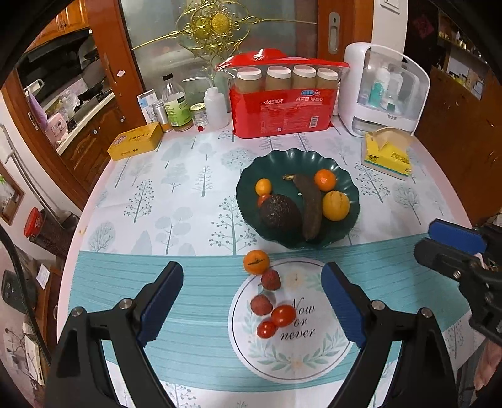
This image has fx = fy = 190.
To slide the yellow tin at (135,141) away from the centre of the photo, which side of it should you push on, right or left?
=> right
A person stands across from the camera looking straight at it. To that person, is the brown banana on the left or right side of the yellow tissue pack?
=> right
If this photo were rotated 180 degrees, would the yellow citrus end up right of centre?
=> no
If only the right half of the picture were blacked out, would the yellow citrus be mostly blacked out too?
=> yes
If this photo were flipped vertically, which side of the mandarin at (256,261) would the yellow tissue pack appear on, left or right?
=> right
